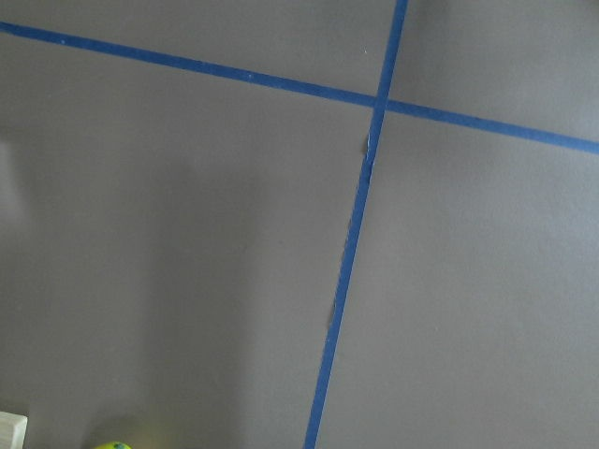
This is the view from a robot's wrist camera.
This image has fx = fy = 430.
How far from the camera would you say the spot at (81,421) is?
approx. 388 millimeters
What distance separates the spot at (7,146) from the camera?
approx. 385 millimeters
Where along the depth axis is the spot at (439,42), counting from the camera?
approx. 383 millimeters
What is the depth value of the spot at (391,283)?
approx. 386 millimeters
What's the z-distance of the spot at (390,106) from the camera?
approx. 383 millimeters
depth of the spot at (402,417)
approx. 387 millimeters
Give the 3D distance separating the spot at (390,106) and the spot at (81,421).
approx. 395 millimeters
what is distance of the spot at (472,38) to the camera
approx. 382 millimeters
